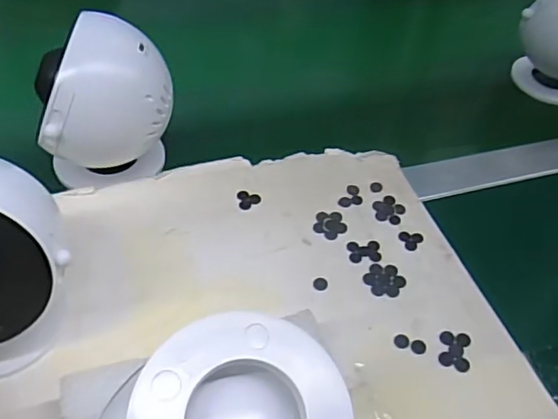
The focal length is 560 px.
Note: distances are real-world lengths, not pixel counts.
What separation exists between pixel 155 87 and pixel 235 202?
0.344 ft

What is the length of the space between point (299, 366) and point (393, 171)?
282 mm

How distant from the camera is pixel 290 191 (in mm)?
454

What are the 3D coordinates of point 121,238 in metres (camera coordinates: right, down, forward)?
(-0.114, 0.021, 0.411)

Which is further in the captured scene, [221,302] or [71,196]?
[71,196]

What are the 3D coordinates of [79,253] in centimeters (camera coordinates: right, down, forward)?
(-13.9, 3.1, 39.6)

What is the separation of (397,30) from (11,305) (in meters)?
0.849

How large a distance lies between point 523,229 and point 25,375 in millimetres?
555

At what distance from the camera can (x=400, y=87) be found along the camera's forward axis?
99.9 cm

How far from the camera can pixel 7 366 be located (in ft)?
1.104

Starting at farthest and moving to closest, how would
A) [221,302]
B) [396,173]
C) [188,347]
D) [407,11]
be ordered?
[407,11]
[396,173]
[221,302]
[188,347]

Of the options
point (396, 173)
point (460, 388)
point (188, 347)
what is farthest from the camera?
point (396, 173)

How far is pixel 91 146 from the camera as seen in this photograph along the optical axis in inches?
15.43

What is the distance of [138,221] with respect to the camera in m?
0.424

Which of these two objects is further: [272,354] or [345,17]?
[345,17]

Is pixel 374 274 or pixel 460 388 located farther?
pixel 374 274

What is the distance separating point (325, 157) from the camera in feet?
1.571

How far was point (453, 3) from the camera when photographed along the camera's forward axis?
886 millimetres

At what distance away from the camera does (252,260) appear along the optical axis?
41.0cm

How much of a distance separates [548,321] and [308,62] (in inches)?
44.79

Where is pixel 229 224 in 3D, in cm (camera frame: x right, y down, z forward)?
(-3.8, 1.2, 42.9)

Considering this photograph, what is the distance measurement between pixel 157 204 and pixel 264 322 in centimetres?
23.0

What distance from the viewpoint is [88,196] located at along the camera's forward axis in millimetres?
431
